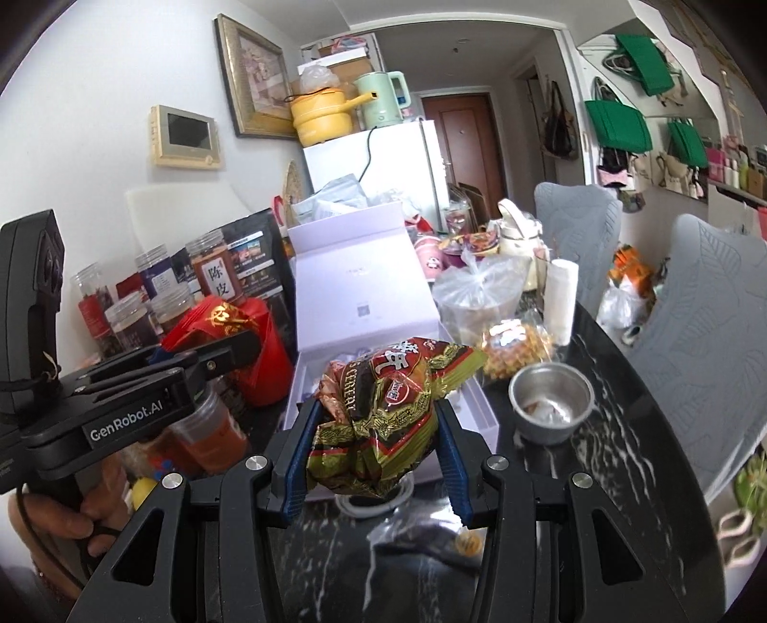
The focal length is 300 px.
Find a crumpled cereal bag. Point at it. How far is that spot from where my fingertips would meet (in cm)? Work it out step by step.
Where the fingertips would meet: at (379, 408), depth: about 12.9 cm
Crumpled cereal bag: at (384, 412), depth: about 9.9 cm
Ahead = object depth - fingertip depth = 9.9 - 12.9 = -3.0 cm
Right of the fingertips: about 0.1 cm
Down from the fingertips: about -0.7 cm
Total distance = sqrt(ahead^2 + right^2 + down^2) = sqrt((-3.0)^2 + 0.1^2 + (-0.7)^2) = 3.1 cm
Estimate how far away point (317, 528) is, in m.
0.249
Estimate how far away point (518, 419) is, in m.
0.270
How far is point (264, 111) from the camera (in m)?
0.737
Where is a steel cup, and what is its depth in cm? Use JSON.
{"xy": [552, 403], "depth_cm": 30.4}
